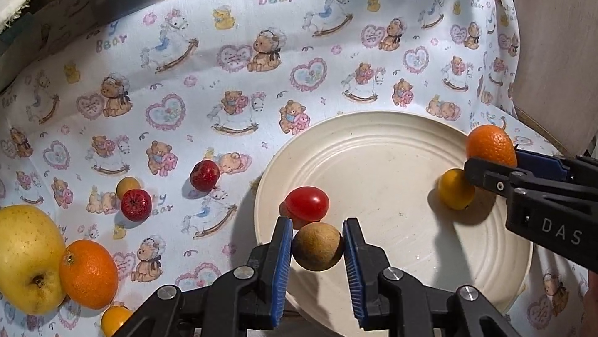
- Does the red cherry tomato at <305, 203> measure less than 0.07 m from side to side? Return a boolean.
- true
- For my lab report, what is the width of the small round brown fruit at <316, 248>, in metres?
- Looks like 0.022 m.
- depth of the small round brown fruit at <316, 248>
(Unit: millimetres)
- Close to 104 mm.
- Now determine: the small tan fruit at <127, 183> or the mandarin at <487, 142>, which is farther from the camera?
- That's the small tan fruit.
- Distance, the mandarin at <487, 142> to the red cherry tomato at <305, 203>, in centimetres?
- About 13.0 cm apart.
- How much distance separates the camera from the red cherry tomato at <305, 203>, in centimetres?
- The camera is 16.1 cm from the red cherry tomato at <305, 203>.
